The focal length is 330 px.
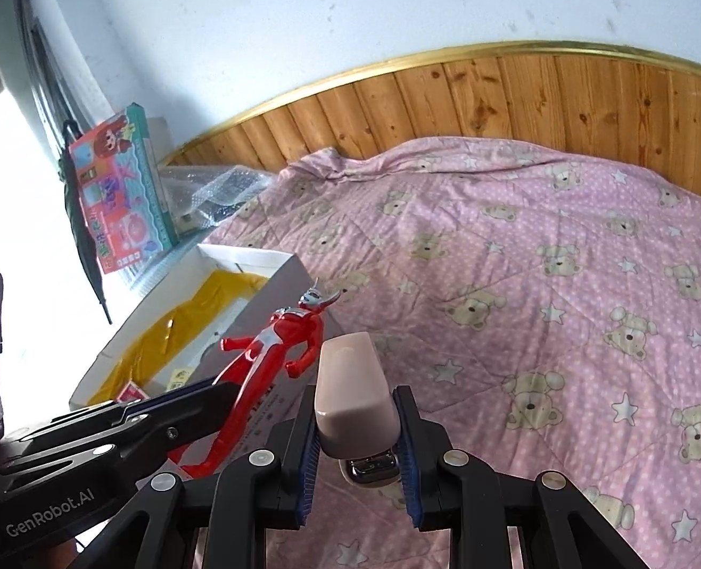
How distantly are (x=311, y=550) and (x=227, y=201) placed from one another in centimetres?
79.0

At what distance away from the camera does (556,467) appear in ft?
0.615

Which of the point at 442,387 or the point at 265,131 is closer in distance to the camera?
the point at 442,387

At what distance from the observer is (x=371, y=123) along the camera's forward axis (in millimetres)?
597

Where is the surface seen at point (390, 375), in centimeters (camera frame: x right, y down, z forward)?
(3.9, 8.9, 31.2)

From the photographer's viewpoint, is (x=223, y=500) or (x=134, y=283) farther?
(x=134, y=283)

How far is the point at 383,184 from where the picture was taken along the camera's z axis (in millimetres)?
581

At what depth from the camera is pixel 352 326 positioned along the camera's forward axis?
0.385 meters

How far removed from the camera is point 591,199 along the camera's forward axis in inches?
14.62

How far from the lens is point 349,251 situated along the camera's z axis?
0.501m

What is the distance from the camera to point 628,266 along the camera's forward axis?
11.13 inches

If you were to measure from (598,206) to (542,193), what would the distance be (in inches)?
3.57

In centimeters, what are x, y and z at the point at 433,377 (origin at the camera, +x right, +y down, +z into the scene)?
(7.9, 8.7, 29.4)

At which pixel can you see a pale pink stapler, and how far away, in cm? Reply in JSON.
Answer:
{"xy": [353, 389], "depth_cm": 9.6}

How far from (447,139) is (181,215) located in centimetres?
78.4

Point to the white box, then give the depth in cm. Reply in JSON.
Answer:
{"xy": [252, 261], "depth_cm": 36.4}

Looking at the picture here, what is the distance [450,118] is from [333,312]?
0.393 metres

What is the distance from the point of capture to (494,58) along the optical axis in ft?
1.253

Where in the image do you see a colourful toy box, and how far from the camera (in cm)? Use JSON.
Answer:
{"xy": [119, 187], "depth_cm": 80.0}

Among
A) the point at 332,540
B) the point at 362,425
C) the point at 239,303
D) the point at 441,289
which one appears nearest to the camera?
the point at 362,425
